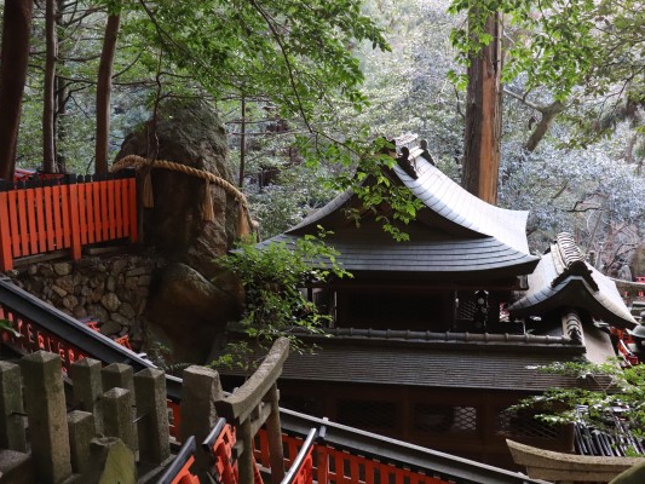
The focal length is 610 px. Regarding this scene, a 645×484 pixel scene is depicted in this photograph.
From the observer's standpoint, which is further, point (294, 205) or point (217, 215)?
point (294, 205)

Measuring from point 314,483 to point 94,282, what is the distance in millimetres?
5216

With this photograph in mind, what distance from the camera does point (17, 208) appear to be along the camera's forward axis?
7.71 m

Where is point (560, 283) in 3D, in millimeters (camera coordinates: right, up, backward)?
(3791, -665, -9847)

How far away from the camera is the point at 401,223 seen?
10.1 meters

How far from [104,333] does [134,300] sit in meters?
0.73

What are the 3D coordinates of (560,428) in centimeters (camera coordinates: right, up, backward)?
(324, -254, -842)

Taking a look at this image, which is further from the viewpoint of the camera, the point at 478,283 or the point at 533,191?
the point at 533,191

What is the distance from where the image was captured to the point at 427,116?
20444mm

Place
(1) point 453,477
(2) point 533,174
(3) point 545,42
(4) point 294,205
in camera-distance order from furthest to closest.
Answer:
(2) point 533,174 → (4) point 294,205 → (3) point 545,42 → (1) point 453,477

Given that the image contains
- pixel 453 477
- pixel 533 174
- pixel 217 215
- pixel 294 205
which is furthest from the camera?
pixel 533 174

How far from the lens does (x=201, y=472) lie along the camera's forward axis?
312 cm

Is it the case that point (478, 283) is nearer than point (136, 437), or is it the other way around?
point (136, 437)

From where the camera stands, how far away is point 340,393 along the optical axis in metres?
8.61

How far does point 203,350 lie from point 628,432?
6.36 m

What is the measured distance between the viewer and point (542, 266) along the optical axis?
12.9m

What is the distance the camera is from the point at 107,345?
18.0 feet

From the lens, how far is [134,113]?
65.6ft

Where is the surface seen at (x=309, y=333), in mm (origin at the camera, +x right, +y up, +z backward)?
(-196, -1341, -8998)

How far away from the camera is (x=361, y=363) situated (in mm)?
8687

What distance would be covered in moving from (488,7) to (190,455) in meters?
5.23

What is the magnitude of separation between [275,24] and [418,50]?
1546 cm

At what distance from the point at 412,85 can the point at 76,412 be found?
18.7 meters
